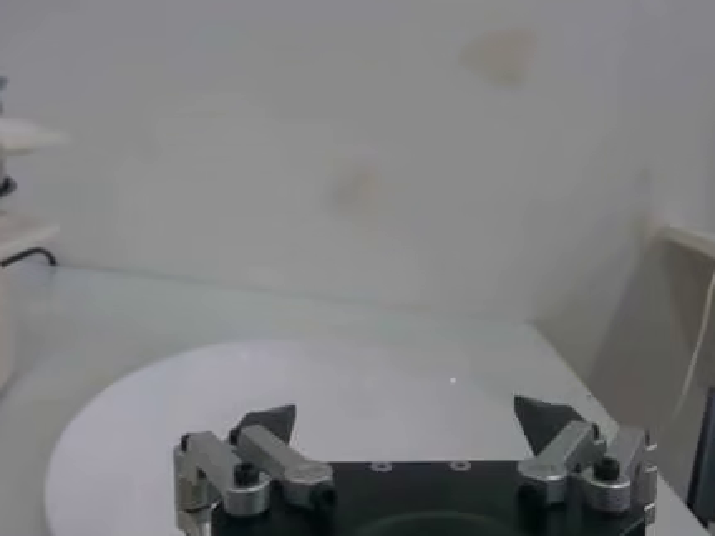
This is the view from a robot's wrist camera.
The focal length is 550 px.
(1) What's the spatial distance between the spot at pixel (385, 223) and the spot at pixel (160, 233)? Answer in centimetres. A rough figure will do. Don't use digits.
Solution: Twenty-eight centimetres.
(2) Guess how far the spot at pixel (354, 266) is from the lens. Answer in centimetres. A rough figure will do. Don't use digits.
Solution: Seventy-one centimetres.
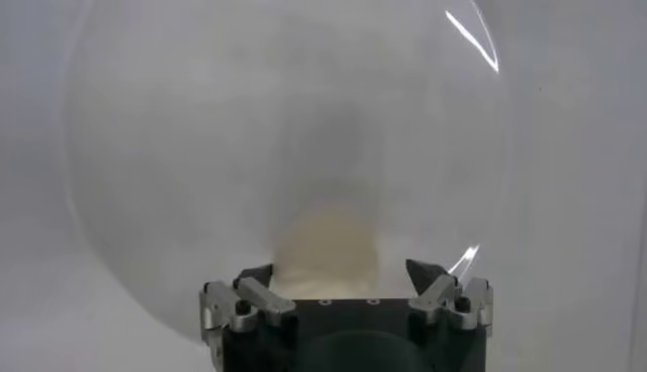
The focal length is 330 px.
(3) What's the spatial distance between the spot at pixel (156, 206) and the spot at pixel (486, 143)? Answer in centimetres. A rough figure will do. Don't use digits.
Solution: Twenty-five centimetres.
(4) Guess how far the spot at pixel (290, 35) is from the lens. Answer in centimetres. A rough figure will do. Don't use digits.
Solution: Twenty-three centimetres.
